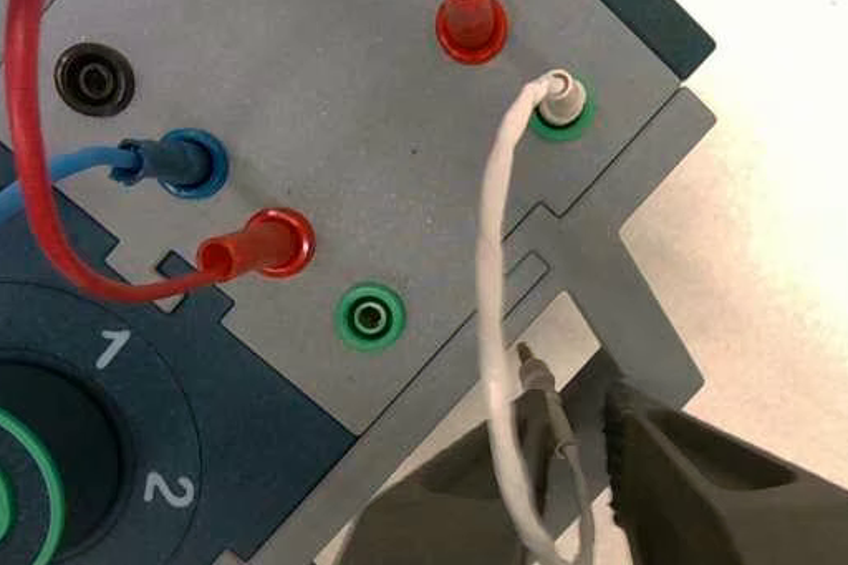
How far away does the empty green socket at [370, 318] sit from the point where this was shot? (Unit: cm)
The empty green socket at [370, 318] sits about 14.5 cm away.

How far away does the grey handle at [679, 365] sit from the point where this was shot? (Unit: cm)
The grey handle at [679, 365] sits about 15.0 cm away.

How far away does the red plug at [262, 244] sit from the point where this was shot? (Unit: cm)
The red plug at [262, 244] sits about 12.2 cm away.

